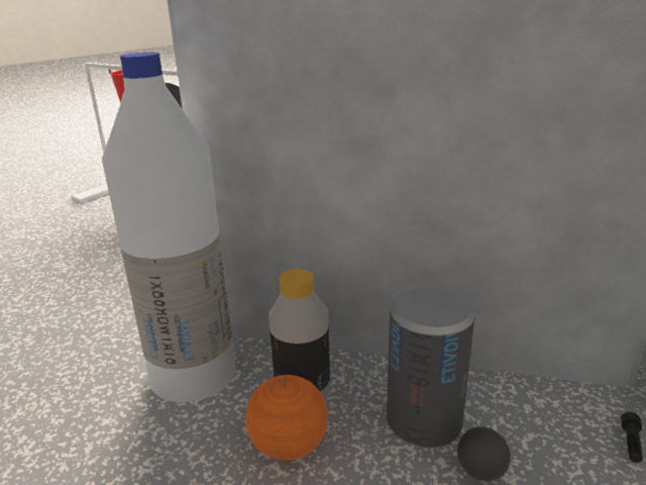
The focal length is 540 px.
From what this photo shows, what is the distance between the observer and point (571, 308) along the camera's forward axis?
49.3 centimetres

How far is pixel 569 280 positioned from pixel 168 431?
38.3cm

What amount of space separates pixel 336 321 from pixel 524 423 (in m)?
0.199

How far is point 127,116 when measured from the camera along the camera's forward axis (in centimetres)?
41.1

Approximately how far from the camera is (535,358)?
20.63 inches

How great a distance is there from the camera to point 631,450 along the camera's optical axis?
43.4 cm

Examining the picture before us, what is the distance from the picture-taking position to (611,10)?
38.7cm

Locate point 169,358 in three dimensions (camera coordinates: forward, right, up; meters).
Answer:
(0.486, -0.141, -0.106)

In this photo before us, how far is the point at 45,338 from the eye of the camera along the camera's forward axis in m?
0.607

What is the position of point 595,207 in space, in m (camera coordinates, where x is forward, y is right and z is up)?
(0.449, 0.225, 0.029)

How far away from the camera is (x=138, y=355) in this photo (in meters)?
0.576

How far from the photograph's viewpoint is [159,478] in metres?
0.430

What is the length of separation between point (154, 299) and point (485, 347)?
1.044 ft

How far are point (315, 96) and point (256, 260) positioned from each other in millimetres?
181

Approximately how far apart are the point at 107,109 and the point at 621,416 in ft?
5.737

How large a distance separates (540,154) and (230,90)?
271 mm

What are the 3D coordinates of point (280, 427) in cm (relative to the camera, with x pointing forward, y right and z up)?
(41.2, -3.3, -14.3)

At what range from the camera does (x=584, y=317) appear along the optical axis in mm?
494
